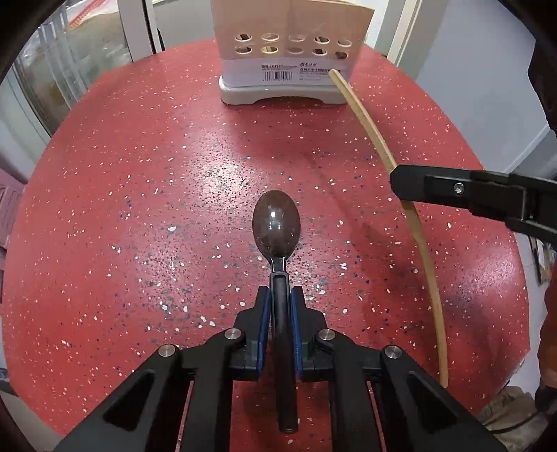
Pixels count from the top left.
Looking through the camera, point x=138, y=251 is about 13.4 centimeters away.
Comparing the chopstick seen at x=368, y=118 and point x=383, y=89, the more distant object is point x=383, y=89.
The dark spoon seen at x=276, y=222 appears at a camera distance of 13.6 centimeters.
